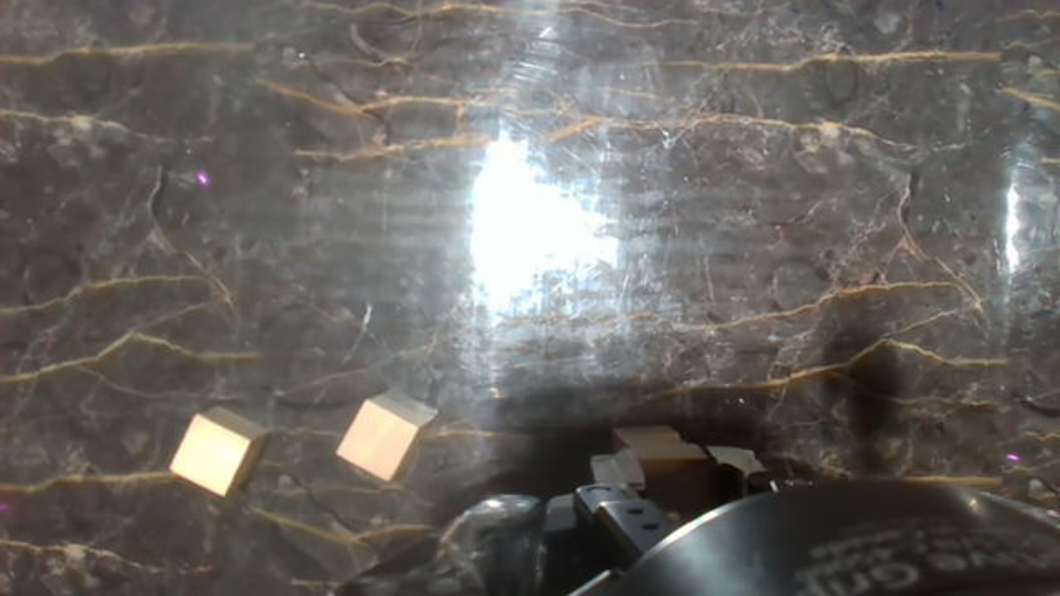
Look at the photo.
What's the minimum gripper opening that fits around the block at [219, 452]?
0.022 meters
Where along the depth axis is the block at [219, 452], counting from the camera?
0.237 meters
